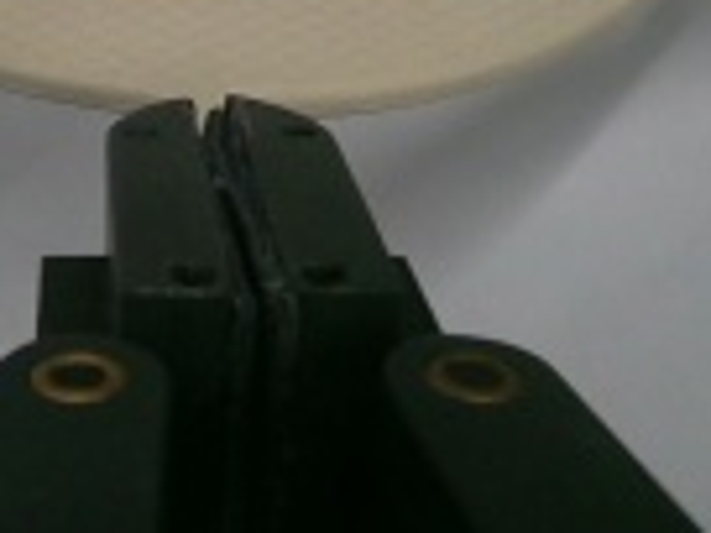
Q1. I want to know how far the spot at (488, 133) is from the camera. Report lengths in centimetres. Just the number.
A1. 16.7

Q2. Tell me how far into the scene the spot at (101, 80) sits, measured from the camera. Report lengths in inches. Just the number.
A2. 4.1

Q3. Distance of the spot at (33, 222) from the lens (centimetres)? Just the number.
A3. 14.8

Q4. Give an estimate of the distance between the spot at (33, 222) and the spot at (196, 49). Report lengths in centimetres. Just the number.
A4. 5.2

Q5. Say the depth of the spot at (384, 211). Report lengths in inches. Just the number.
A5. 6.3

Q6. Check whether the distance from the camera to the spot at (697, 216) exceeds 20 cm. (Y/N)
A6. N

